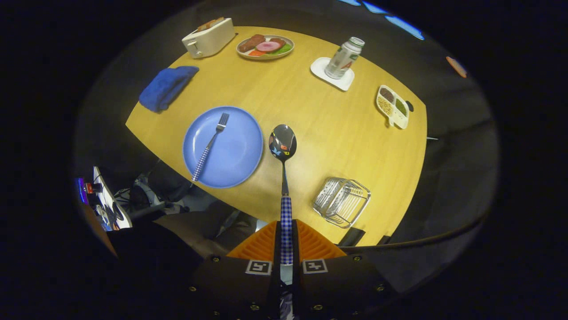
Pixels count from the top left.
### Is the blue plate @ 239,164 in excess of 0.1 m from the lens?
Yes.

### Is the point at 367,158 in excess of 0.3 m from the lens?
Yes.

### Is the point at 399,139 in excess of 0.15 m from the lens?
Yes.

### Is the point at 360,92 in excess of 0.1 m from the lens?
Yes.

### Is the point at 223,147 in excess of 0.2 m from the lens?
Yes.

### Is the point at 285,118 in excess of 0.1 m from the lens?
Yes.

